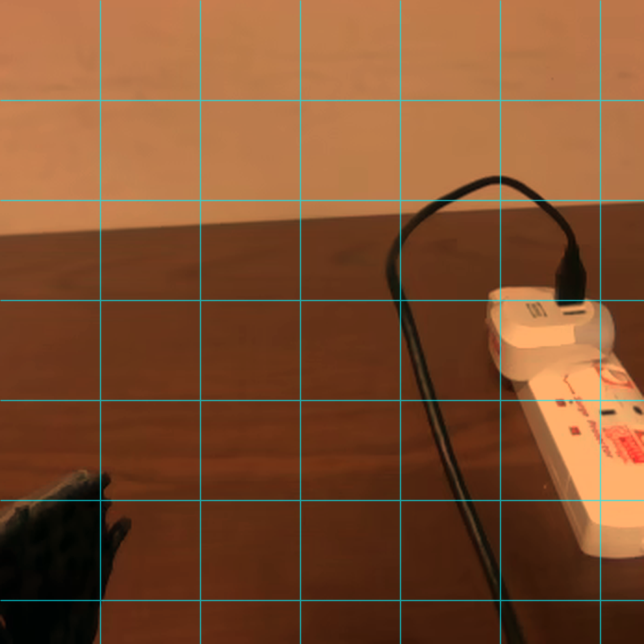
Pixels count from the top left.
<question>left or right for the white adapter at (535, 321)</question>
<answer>Right</answer>
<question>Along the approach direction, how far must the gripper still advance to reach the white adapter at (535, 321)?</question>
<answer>23.8 centimeters</answer>
